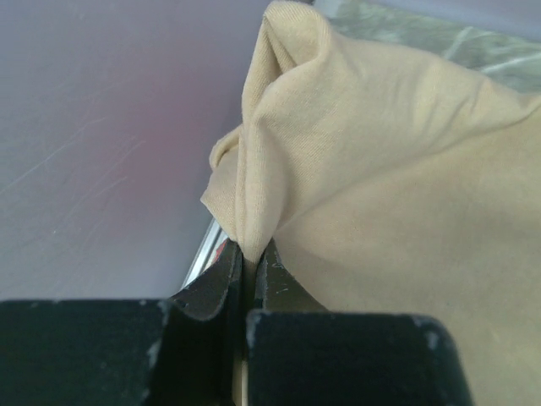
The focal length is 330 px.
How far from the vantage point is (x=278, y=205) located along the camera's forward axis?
13.1 centimetres

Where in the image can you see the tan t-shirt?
(397, 170)

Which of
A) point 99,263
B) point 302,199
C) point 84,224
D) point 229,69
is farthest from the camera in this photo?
point 229,69

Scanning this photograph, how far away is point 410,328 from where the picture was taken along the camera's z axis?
0.106 feet

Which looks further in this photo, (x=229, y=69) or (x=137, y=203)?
(x=229, y=69)

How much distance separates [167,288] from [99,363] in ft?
1.21

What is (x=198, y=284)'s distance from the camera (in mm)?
91

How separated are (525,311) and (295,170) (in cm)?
14.7

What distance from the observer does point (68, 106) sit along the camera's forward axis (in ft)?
0.63

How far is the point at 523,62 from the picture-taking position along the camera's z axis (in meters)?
0.26

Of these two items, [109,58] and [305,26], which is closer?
[305,26]

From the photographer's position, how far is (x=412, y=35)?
28.6 centimetres

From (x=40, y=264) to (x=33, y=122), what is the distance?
0.10 meters

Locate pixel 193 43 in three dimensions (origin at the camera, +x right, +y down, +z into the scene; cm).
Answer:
(-5.8, -12.3, 25.0)

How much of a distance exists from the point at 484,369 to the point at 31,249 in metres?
0.28

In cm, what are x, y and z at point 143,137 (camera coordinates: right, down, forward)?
(-9.6, -5.1, 25.1)

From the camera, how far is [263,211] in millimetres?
121

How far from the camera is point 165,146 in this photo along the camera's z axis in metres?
0.27
